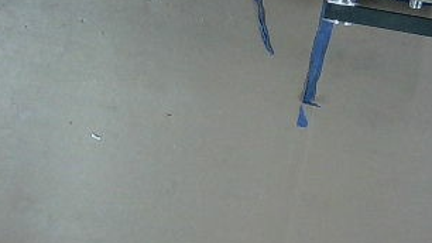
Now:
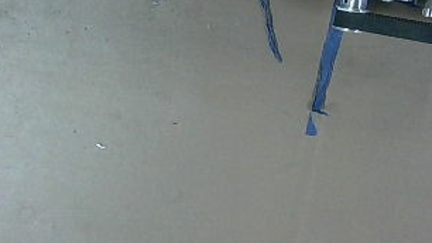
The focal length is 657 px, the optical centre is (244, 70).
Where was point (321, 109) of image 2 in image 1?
[312, 101]
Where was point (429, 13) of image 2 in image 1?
[416, 5]
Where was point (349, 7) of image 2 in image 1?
[339, 0]
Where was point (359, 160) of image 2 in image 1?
[349, 151]
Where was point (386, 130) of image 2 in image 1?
[375, 122]
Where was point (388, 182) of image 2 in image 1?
[378, 173]
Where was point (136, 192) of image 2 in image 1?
[130, 183]
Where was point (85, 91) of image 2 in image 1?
[81, 82]
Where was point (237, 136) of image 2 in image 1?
[230, 127]
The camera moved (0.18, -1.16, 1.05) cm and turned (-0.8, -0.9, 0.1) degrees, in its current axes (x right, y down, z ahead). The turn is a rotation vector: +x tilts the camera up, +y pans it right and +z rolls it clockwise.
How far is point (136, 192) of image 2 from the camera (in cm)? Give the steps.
Match in image 1: (130, 183)
Lens distortion: small
Corrected for the turn = (130, 183) rotated by (0.8, 0.9, -0.1) degrees = (141, 173)
Disparity in y = 173 - 192 = -19 px
Pixels from centre = 173 - 70 = 103 px
Depth = (focal length * move down - pixels from centre * move ahead) / disparity = (657 * (-1.16) - 103 * 1.05) / (-19) = (-762.12 - 108.15) / (-19) = -870.27 / (-19) = 45.8 cm
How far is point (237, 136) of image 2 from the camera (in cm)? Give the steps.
Match in image 1: (230, 127)
Lens distortion: small
Corrected for the turn = (230, 127) rotated by (0.8, 0.9, -0.1) degrees = (240, 118)
Disparity in y = 118 - 136 = -18 px
Pixels from centre = 118 - 70 = 48 px
Depth = (focal length * move down - pixels from centre * move ahead) / disparity = (657 * (-1.16) - 48 * 1.05) / (-18) = (-762.12 - 50.4) / (-18) = -812.52 / (-18) = 45.1 cm
